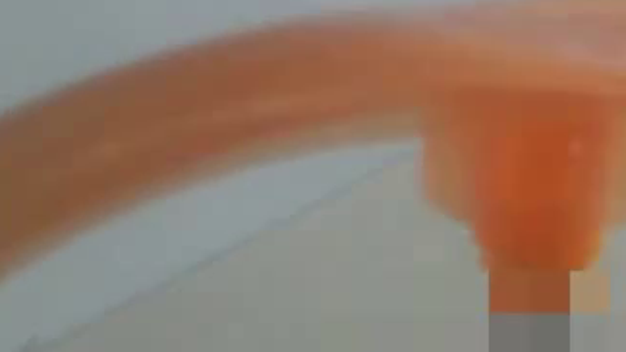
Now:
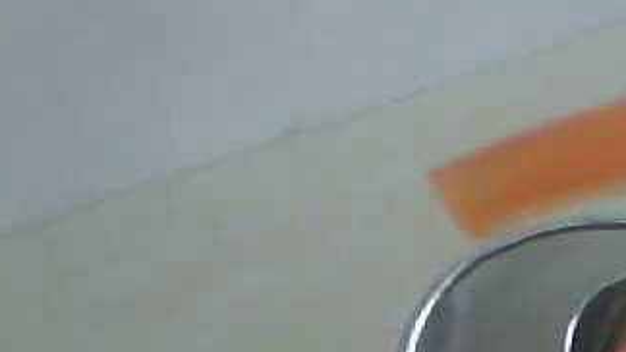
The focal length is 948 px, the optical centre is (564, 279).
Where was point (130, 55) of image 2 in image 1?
out of view
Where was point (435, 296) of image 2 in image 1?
out of view
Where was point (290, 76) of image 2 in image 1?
[10, 287]
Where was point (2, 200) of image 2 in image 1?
out of view
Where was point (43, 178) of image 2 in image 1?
out of view
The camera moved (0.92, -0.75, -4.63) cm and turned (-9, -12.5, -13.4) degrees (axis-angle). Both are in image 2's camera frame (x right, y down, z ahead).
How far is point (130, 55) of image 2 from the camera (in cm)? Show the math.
Match in image 1: out of view, so can't triangulate
Depth by eye ~ 52.4 cm
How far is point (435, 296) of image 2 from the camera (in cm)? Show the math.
Match in image 1: out of view, so can't triangulate
Depth by eye ~ 41.1 cm
